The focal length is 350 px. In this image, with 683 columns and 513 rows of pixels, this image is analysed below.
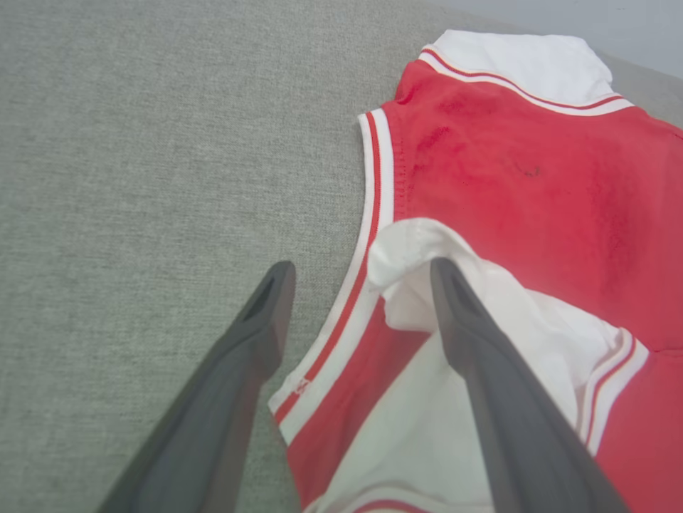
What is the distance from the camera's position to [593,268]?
180mm

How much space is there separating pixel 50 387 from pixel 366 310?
11.4 centimetres

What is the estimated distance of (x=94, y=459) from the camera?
0.396 feet

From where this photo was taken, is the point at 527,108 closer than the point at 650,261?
No

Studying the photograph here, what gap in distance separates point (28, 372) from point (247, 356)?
10.2 centimetres

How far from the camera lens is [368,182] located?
177mm

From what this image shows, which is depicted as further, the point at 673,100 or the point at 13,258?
the point at 673,100

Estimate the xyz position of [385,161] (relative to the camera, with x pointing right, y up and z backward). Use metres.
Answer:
(0.023, 0.050, -0.180)

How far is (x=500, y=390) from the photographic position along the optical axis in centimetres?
6.4

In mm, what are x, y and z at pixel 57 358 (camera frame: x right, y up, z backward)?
(-100, -36, -131)

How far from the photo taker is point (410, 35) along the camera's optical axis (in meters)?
0.25

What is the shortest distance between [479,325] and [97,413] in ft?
0.42

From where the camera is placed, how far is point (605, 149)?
0.707 ft

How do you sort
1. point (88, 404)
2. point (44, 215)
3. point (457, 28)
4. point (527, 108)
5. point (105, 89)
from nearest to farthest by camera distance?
1. point (88, 404)
2. point (44, 215)
3. point (105, 89)
4. point (527, 108)
5. point (457, 28)

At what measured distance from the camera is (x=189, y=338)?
13.9 cm

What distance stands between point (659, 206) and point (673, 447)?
149 mm

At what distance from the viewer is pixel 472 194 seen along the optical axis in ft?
0.59

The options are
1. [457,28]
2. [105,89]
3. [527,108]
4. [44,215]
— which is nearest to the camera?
[44,215]

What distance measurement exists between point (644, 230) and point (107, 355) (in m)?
0.28

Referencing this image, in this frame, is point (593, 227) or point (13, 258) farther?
point (593, 227)

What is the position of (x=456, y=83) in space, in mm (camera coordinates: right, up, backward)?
(71, 108, -206)

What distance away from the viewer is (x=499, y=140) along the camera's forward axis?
20.2 centimetres

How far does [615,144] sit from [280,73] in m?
0.23
